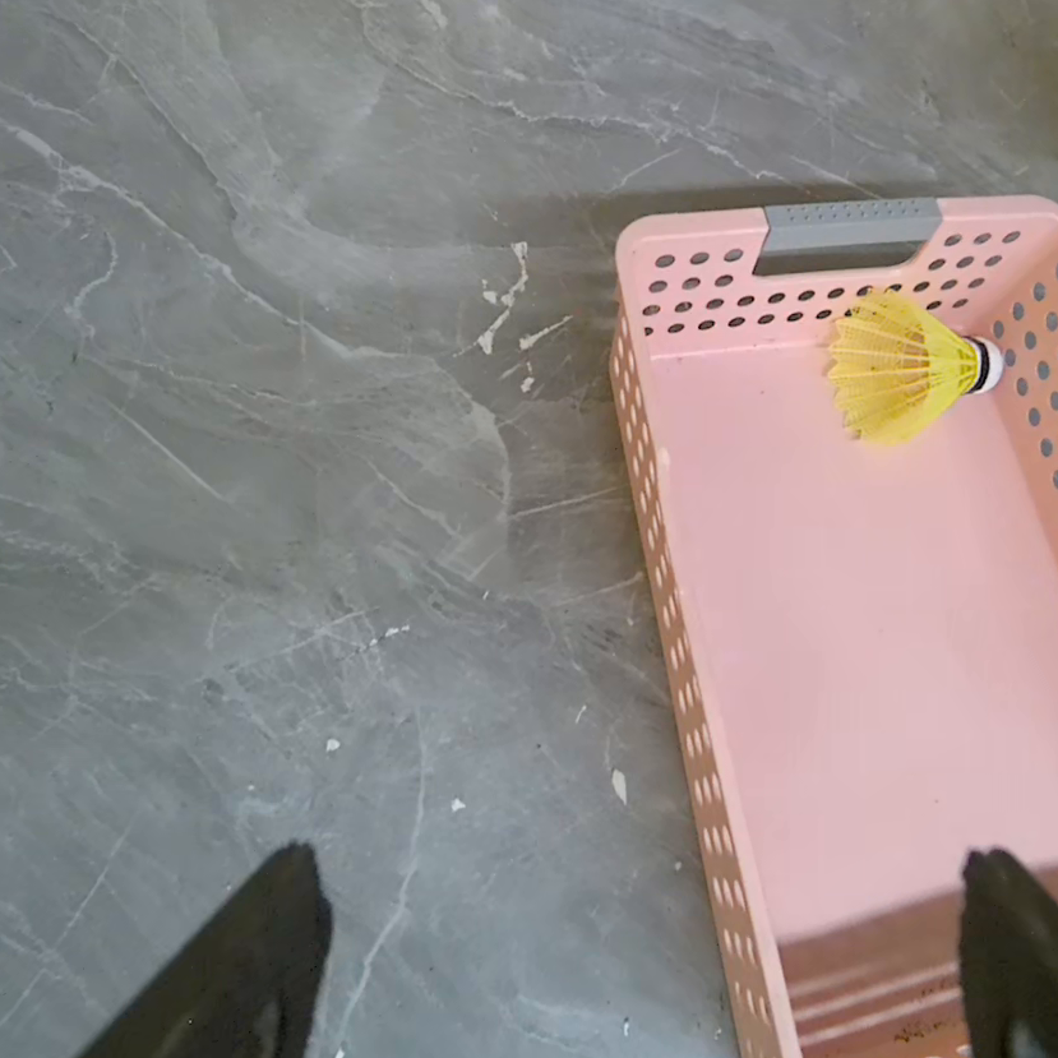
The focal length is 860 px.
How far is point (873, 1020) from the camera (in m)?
0.306
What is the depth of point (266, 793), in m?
0.301
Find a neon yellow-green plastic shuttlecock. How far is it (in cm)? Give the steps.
Position in the image: (905, 364)
Opposite edges: (862, 300), (941, 414)
Size in the image = √((941 − 862)² + (414 − 300)²) = 139 px
True size ≈ 6.2 cm
Depth = focal length × true size ÷ size in the image = 860 × 6.2 ÷ 139 = 38.4 cm
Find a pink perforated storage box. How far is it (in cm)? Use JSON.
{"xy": [973, 651], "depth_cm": 37.1}
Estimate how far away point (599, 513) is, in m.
0.366
